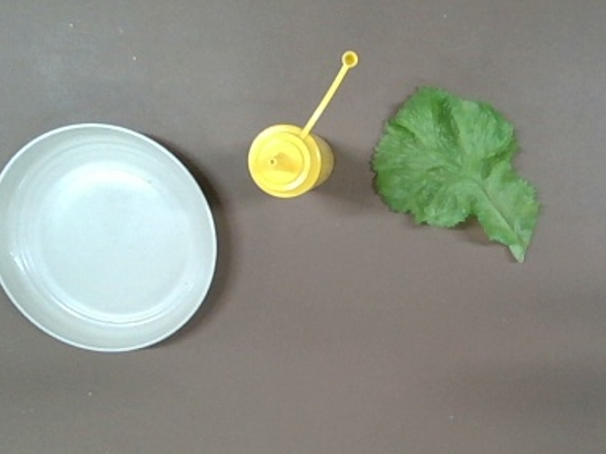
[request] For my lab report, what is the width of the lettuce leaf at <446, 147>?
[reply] 5.7 inches
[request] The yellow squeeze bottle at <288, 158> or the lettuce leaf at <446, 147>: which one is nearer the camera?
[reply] the yellow squeeze bottle
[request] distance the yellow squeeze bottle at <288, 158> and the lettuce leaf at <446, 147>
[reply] 7.1 inches
